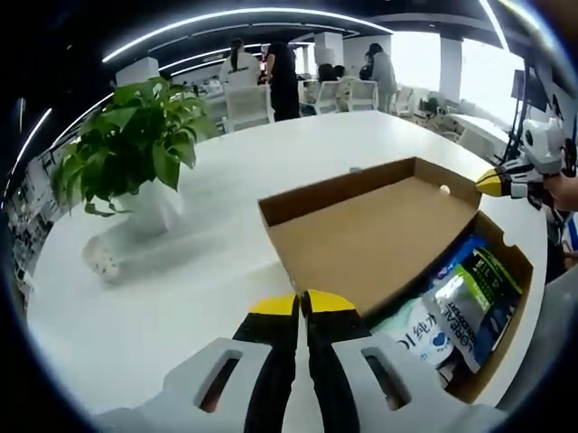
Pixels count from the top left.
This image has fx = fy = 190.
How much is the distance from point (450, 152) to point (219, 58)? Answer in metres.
6.778 m.
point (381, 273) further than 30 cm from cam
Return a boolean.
False
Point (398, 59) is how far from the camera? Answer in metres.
3.268 m.
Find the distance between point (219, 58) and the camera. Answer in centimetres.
437.6 cm.
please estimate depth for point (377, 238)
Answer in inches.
7.8 in.
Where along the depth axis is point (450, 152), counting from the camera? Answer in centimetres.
56.8 cm.
